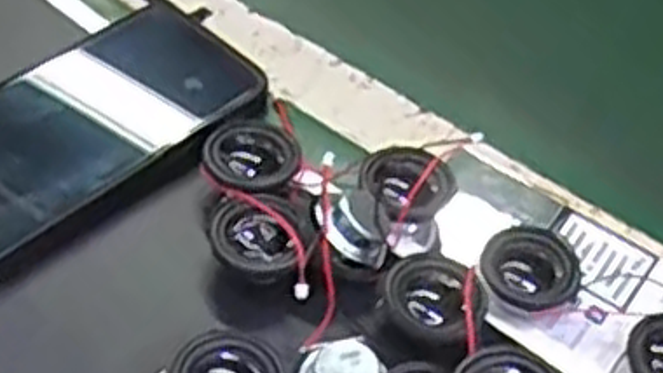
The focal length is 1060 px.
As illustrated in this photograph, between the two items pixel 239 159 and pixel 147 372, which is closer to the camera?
pixel 147 372

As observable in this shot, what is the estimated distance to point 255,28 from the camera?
48.2 centimetres

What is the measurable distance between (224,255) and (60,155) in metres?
0.079

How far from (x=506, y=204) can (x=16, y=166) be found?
18.7cm

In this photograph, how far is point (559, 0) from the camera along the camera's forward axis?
97.4cm

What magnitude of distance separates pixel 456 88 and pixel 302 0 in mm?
168

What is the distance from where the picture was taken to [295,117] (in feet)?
1.489

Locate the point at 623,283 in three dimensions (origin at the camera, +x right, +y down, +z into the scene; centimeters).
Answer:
(10.9, 3.6, 39.5)

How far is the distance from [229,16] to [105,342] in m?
0.184

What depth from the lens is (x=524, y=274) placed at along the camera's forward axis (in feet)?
1.274

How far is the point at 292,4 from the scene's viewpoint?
0.927 metres

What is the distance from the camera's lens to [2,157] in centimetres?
39.3

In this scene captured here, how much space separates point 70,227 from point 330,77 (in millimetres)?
136

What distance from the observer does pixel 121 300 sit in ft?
1.228

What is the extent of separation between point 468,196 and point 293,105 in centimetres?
8.8

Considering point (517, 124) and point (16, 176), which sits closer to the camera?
point (16, 176)

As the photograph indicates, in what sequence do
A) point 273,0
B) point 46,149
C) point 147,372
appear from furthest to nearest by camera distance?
point 273,0 > point 46,149 > point 147,372

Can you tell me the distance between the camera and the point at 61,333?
360 millimetres

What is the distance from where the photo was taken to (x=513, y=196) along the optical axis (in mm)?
421

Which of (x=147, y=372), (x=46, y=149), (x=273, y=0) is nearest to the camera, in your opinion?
(x=147, y=372)

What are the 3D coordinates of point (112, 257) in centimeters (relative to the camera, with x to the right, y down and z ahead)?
(-7.9, 2.6, 38.5)

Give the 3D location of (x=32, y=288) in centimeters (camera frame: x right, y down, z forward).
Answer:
(-10.5, 3.6, 37.3)

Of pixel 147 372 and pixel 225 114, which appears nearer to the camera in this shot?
pixel 147 372
